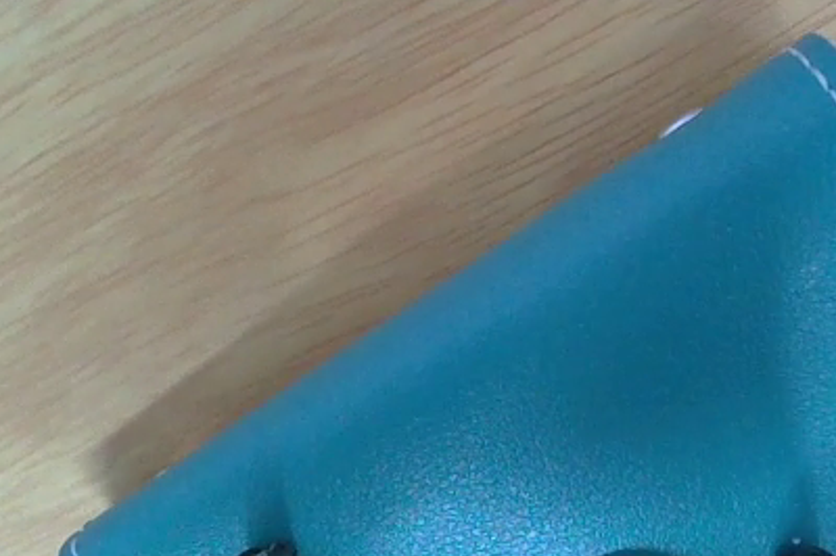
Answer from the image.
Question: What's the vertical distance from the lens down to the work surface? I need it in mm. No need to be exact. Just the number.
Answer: 94

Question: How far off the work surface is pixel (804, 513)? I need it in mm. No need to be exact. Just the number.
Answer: 16

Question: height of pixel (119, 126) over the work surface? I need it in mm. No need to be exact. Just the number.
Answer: 0

